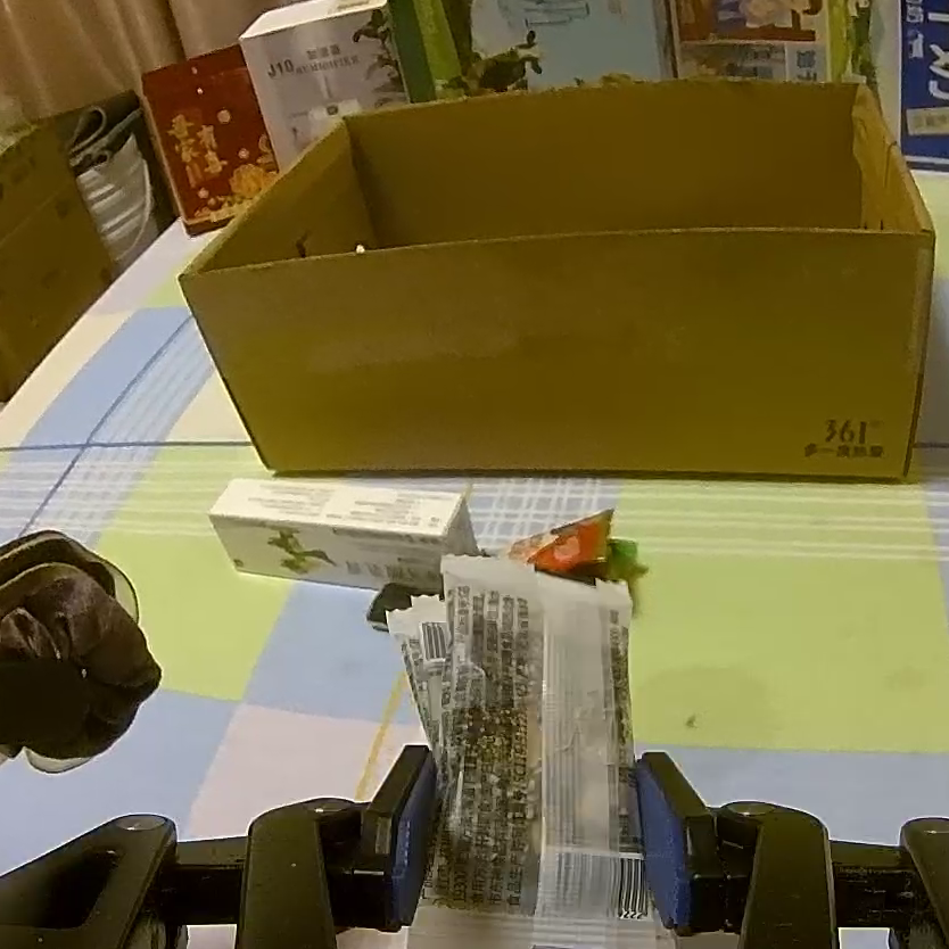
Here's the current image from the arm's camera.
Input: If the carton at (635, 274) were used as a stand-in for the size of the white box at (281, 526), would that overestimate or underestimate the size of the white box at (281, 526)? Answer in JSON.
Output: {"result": "overestimate"}
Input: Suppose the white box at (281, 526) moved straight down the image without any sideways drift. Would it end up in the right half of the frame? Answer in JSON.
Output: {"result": "no"}
